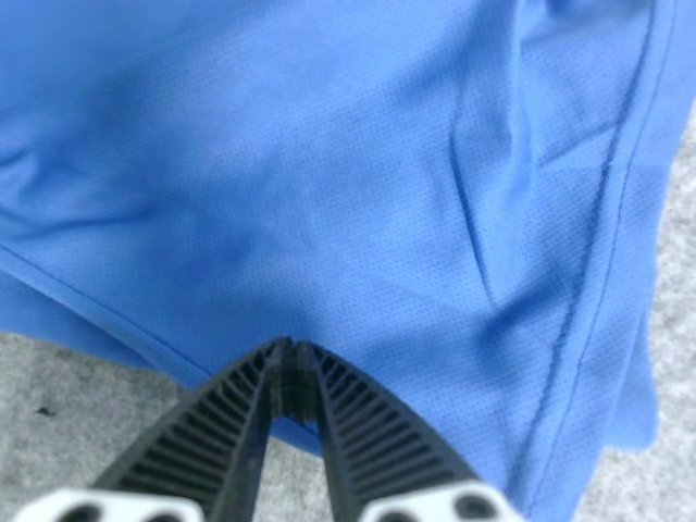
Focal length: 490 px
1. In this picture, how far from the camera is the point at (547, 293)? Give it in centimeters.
14.7
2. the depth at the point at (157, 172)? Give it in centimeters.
15.4
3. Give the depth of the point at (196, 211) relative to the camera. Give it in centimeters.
15.5
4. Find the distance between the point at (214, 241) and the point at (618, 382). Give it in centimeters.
12.6
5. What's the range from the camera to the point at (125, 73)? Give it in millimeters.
155
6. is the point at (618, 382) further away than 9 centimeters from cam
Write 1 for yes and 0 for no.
1
